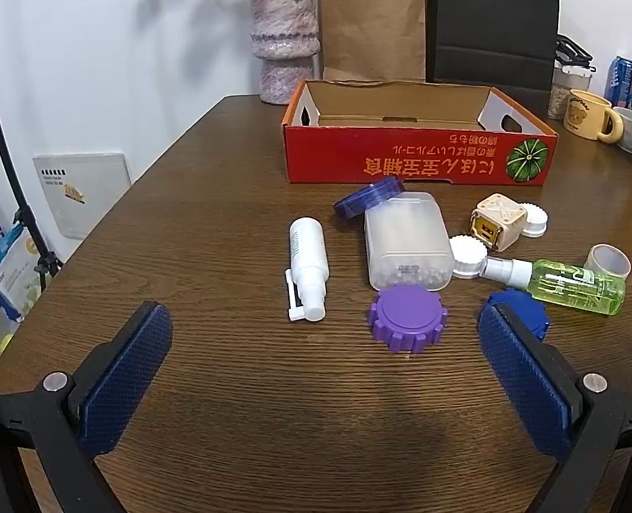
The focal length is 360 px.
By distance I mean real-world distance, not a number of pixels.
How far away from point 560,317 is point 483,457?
136 millimetres

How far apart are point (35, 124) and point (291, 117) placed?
38.28 inches

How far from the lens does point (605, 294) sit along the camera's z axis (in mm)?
219

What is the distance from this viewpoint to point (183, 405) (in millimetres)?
204

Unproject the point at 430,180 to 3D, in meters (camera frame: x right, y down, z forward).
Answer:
(0.131, -0.085, 0.396)

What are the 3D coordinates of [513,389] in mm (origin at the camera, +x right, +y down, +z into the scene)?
(53, 39, 85)

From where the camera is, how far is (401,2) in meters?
0.535

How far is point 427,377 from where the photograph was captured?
0.710 ft

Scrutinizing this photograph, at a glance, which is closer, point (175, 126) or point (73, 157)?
point (175, 126)

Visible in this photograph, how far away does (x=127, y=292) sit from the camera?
0.278 m

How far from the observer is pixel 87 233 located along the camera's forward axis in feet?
3.479

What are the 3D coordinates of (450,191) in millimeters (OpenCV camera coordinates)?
(152, -70, 387)

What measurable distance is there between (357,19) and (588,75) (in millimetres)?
494

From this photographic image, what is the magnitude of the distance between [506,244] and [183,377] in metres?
0.287

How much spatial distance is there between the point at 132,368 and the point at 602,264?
365mm

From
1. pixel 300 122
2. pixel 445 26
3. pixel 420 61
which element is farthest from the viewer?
pixel 420 61

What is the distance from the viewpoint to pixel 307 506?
0.519 ft

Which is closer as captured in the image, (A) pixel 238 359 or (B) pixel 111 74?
(A) pixel 238 359

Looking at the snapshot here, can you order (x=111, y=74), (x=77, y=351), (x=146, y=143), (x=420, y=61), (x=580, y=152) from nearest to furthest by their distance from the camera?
(x=77, y=351) → (x=580, y=152) → (x=420, y=61) → (x=111, y=74) → (x=146, y=143)

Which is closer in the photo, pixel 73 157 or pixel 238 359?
pixel 238 359

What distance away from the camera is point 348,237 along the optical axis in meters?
0.331

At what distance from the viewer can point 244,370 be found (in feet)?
0.743

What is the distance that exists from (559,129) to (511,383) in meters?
0.683
